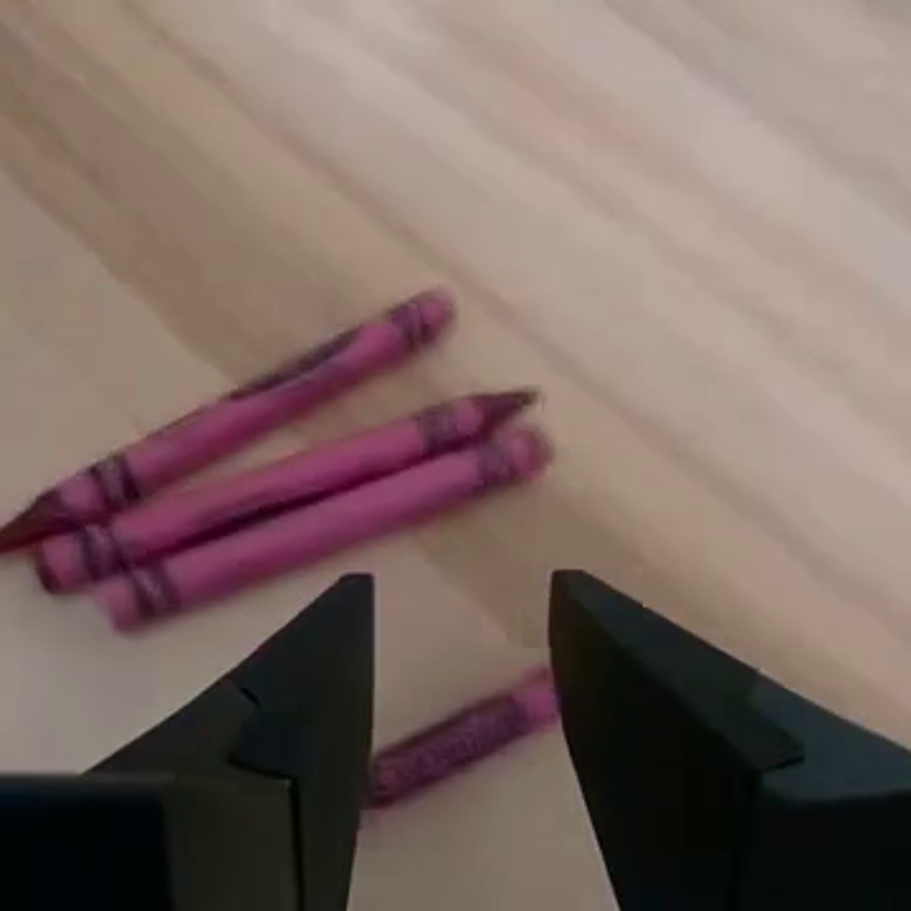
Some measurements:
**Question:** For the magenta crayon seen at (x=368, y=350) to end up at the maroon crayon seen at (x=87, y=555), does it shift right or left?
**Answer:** left

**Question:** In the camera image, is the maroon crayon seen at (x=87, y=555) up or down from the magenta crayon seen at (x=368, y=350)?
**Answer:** down

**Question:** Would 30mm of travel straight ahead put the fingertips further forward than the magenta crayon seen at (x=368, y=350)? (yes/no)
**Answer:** no

